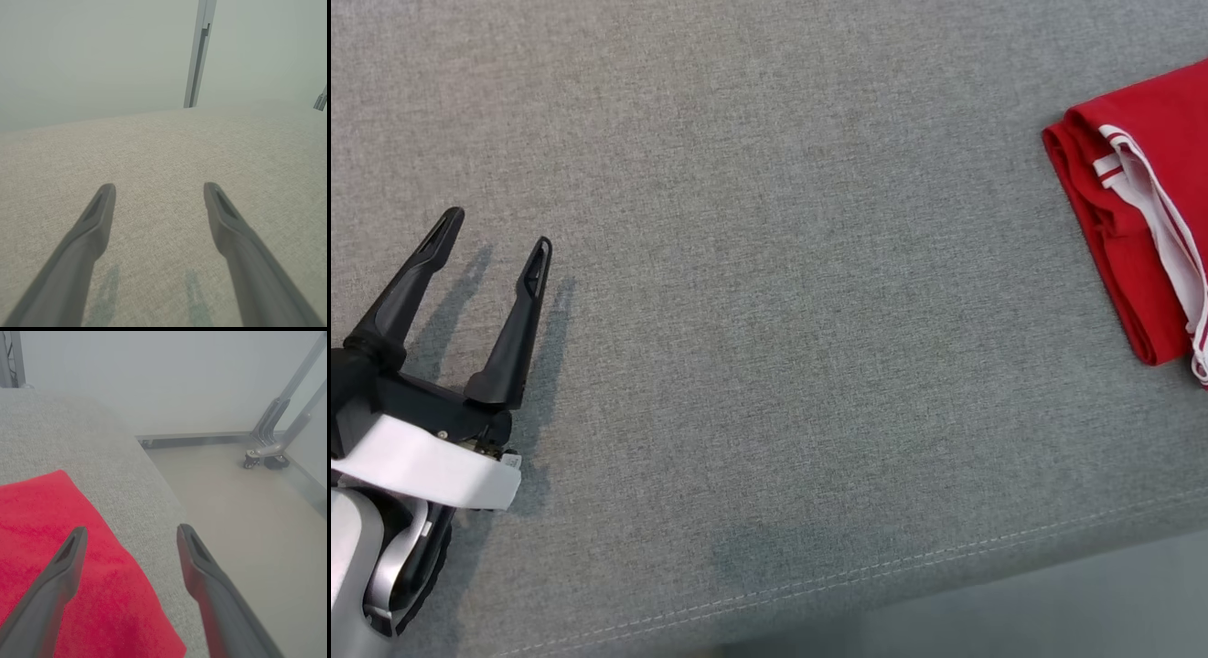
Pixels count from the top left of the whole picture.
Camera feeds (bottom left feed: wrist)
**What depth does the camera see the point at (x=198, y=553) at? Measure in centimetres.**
9.1

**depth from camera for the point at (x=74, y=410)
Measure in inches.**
10.8

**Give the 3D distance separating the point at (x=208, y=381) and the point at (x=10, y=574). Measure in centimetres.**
80.0

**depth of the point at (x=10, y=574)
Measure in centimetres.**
11.4

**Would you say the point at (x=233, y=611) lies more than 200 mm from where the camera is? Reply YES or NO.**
NO.

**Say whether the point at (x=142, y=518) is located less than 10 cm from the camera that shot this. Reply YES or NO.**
NO.

